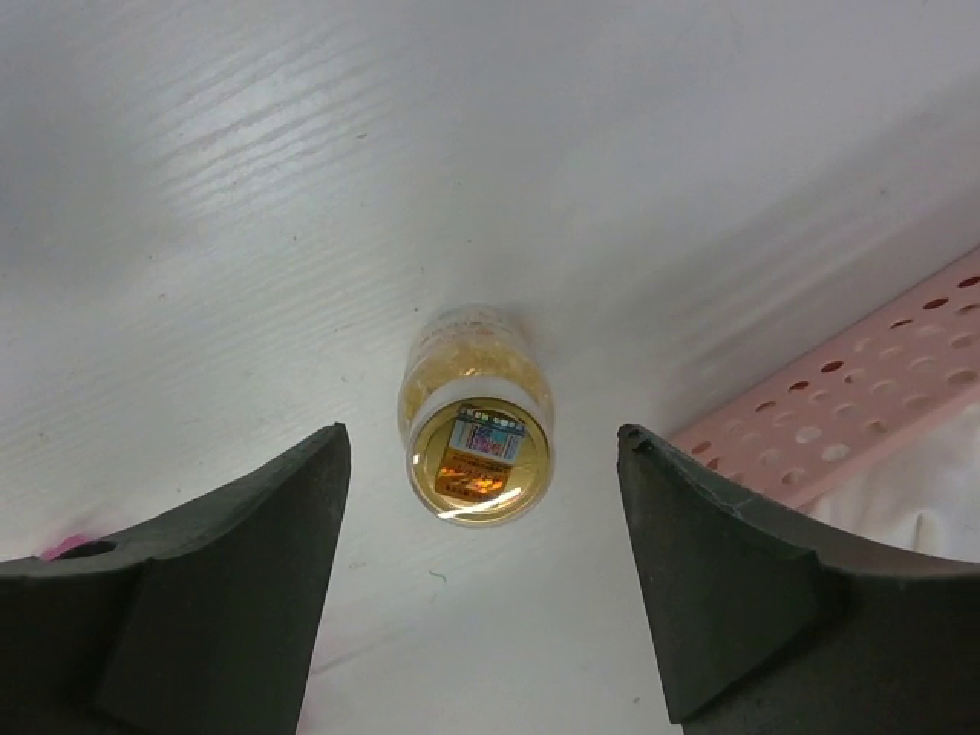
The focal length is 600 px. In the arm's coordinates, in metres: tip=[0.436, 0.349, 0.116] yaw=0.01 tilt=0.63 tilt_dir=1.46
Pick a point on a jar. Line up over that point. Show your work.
Jar: pixel (475, 398)
Spot straight below the gripper: (481, 431)
Error right in the picture ≈ -0.002 m
Error up in the picture ≈ 0.008 m
Picture right, in the arm's axes = (cos(yaw), sin(yaw)) = (cos(0.01), sin(0.01)) = (1.000, 0.010)
Picture up, in the arm's axes = (-sin(yaw), cos(yaw)) = (-0.010, 1.000)
Move = error right × picture right + error up × picture up = -0.002 × (1.000, 0.010) + 0.008 × (-0.010, 1.000) = (-0.002, 0.008) m
Target = tip + move = (0.436, 0.349) + (-0.002, 0.008) = (0.434, 0.357) m
Distance to move = √((-0.002)² + 0.008²) = 0.008 m
Lined up already (within 0.02 m)? 0.008 < 0.02, so yes
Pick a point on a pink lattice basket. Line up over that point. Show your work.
Pink lattice basket: pixel (899, 371)
Spot straight below the gripper: (481, 431)
Error right in the picture ≈ 0.145 m
Error up in the picture ≈ 0.003 m
Picture right, in the arm's axes = (cos(yaw), sin(yaw)) = (cos(0.01), sin(0.01)) = (1.000, 0.010)
Picture up, in the arm's axes = (-sin(yaw), cos(yaw)) = (-0.010, 1.000)
Move = error right × picture right + error up × picture up = 0.145 × (1.000, 0.010) + 0.003 × (-0.010, 1.000) = (0.145, 0.004) m
Target = tip + move = (0.436, 0.349) + (0.145, 0.004) = (0.581, 0.353) m
Distance to move = √(0.145² + 0.004²) = 0.145 m
Lined up already (within 0.02 m)? 0.145 ≥ 0.02, so no
